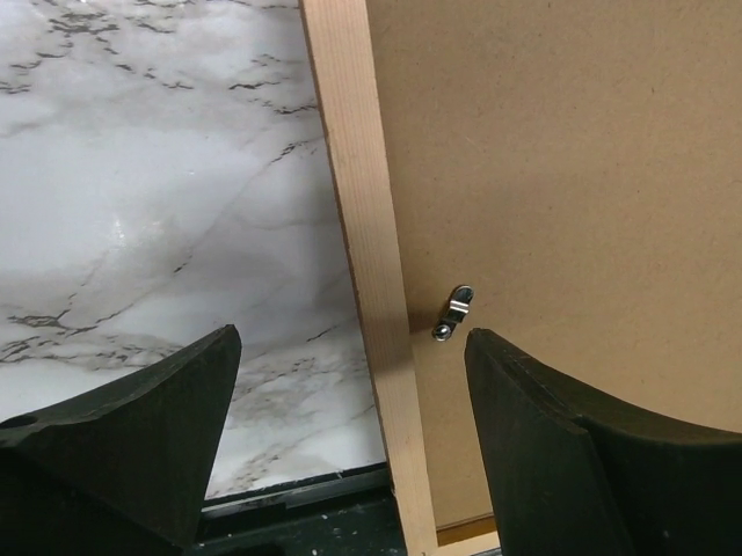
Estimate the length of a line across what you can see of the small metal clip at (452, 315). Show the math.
Actual size: about 2.4 cm
Edge pixels: (439, 341), (468, 286)
Size in pixels = sqrt((468 - 439)^2 + (341 - 286)^2) = 62 px
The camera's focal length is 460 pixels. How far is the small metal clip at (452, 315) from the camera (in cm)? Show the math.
Distance = focal length * actual size / size in pixels = 460 * 2.4 / 62 = 17.8 cm
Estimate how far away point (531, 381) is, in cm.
9.6
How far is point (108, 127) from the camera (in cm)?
12.5
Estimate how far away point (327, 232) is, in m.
0.15
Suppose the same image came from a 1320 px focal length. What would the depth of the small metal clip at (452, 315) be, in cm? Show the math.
Distance = focal length * actual size / size in pixels = 1320 * 2.4 / 62 = 51.1 cm
